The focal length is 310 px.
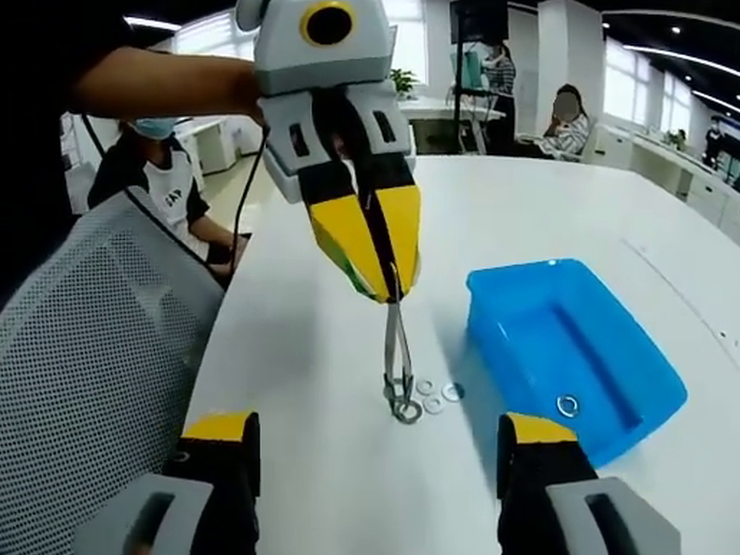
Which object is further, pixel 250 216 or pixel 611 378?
pixel 250 216

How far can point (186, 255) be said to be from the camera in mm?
280

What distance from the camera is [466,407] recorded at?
19.0cm

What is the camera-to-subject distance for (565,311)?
246 mm

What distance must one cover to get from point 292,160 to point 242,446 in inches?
4.77

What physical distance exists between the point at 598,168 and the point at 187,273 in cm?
106.2

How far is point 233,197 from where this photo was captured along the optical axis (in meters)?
2.68

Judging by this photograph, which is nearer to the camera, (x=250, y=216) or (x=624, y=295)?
(x=624, y=295)

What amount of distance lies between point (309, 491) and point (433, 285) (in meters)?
0.22

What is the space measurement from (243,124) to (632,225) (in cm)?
460.4

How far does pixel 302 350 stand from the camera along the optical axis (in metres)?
0.24

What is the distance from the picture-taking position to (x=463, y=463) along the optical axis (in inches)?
6.17

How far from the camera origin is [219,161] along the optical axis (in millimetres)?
3457

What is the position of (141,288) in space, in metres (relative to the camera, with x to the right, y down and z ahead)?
(-0.208, 0.009, 0.219)

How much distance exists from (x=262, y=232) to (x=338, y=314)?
8.63 inches

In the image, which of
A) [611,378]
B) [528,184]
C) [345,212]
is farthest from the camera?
[528,184]

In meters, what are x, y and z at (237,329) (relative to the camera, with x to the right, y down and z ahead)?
(-0.125, 0.049, 0.264)

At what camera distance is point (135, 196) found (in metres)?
0.22

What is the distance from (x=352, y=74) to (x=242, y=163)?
4.40m

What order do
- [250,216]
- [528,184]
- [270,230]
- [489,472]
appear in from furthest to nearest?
1. [250,216]
2. [528,184]
3. [270,230]
4. [489,472]

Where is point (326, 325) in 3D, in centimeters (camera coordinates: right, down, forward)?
(-3.8, 4.2, 26.5)

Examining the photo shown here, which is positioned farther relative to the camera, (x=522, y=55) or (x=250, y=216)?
(x=522, y=55)

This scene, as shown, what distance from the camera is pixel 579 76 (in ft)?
8.79
